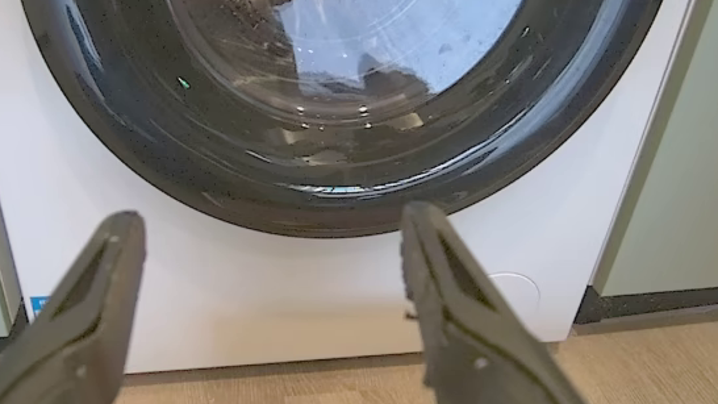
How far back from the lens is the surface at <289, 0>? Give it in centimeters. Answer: 50.6
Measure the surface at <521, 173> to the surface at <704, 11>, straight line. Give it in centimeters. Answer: 22.8
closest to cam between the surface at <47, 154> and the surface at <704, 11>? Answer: surface at <47, 154>
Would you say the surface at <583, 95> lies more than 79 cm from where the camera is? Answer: no
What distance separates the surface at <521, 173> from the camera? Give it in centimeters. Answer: 57.9
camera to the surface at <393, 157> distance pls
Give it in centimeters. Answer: 56.5
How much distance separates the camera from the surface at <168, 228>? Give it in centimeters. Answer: 59.0
